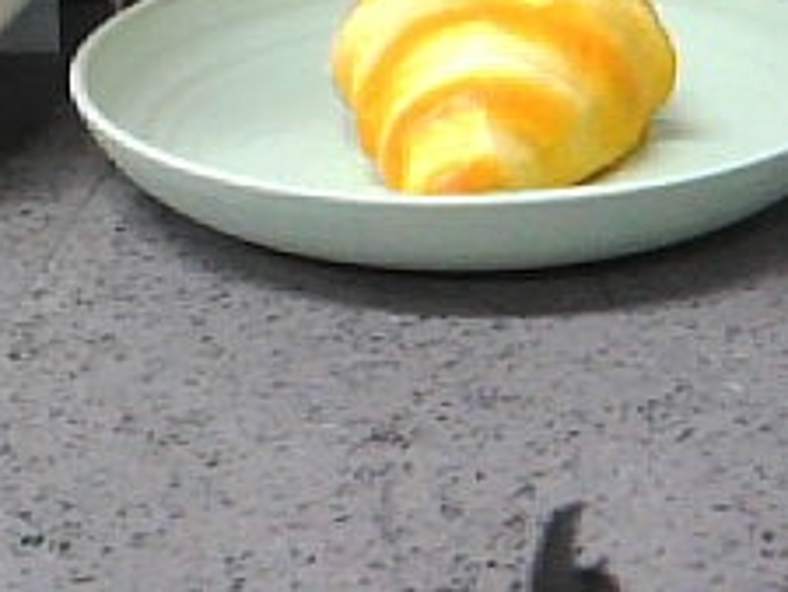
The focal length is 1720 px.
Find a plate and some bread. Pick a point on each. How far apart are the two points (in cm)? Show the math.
Plate: at (204, 92), depth: about 45.2 cm
Bread: at (502, 61), depth: about 38.2 cm
Gap in the image plane: about 7.7 cm
Depth gap = 45.2 - 38.2 = 7.0 cm
Straight-line distance = sqrt(gap in the image plane^2 + depth gap^2) = sqrt(7.7^2 + 7.0^2) = 10.4 cm
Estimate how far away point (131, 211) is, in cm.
40.6
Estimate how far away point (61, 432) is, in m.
0.317
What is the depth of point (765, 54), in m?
0.462
